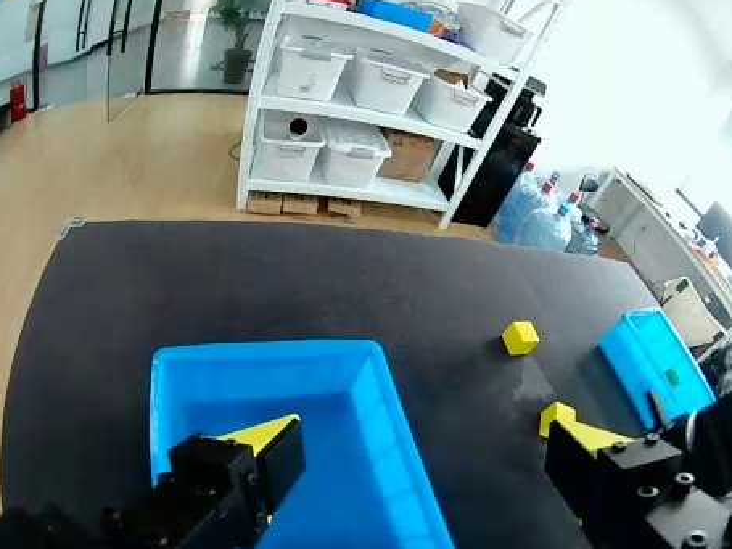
How far off is the blue bin at (644,364) from point (394,81) (inches)? Answer in JSON.

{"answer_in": 53.1}

what is distance of the blue bin at (644,364) to the camera
Measure in inches. Answer in JSON.

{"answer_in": 13.8}

Report the depth difference of point (277,202) with respect to point (514,338). Measure in inches. Answer in JSON.

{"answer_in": 47.1}

Kindly provide the distance between point (266,416) and point (269,311). Measure in inches. Answer in JSON.

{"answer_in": 4.4}

Could you estimate how far point (715,258) is from the camera (inches)? Answer in JSON.

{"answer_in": 62.1}

Which of these is closer to the viewer: point (394,81) or point (269,311)? Answer in JSON.

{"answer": "point (269,311)"}

For this photo, is point (214,198) or point (266,416) closer to the camera? Answer in JSON.

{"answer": "point (266,416)"}

How far is it from point (715,258) over to point (214,198) (inches)? Answer in JSON.

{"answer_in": 136.1}

